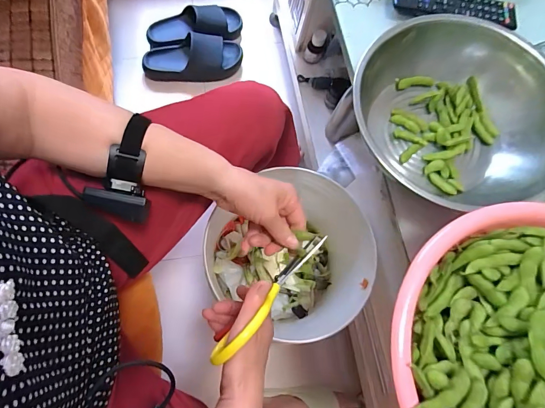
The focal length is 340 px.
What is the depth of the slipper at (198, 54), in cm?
97.7
